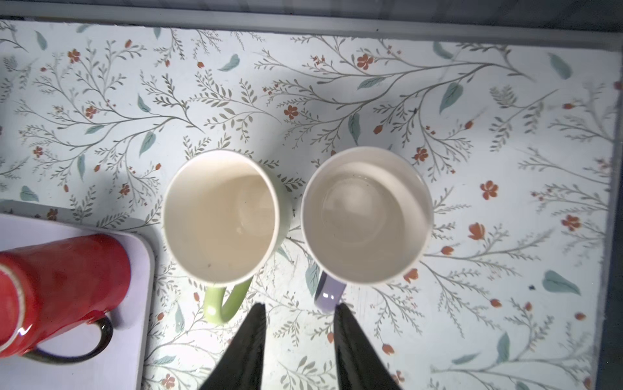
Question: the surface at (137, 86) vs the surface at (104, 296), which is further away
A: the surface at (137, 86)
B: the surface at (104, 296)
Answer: A

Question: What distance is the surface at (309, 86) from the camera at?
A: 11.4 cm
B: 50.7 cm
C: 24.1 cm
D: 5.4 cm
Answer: C

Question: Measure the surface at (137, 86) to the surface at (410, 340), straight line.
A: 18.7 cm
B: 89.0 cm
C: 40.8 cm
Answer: C

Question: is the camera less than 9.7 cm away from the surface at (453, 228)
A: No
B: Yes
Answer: A

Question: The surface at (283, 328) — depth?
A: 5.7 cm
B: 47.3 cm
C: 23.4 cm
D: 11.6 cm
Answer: C

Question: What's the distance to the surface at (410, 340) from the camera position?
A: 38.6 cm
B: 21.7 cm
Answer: B

